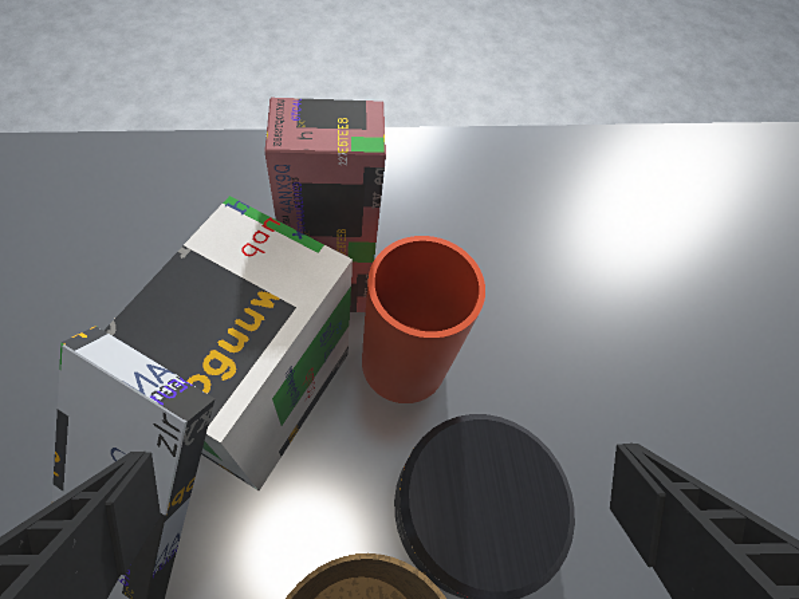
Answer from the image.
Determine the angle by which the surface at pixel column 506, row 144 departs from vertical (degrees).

90

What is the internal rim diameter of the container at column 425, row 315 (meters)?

0.047

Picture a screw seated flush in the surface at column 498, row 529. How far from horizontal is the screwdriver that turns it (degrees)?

90

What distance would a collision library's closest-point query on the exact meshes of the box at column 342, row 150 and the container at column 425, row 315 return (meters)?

0.013

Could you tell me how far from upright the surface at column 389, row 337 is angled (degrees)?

0

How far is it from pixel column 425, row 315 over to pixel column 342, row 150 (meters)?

0.127

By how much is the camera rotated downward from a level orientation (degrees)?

61

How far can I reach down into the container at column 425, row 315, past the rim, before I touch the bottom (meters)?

0.090

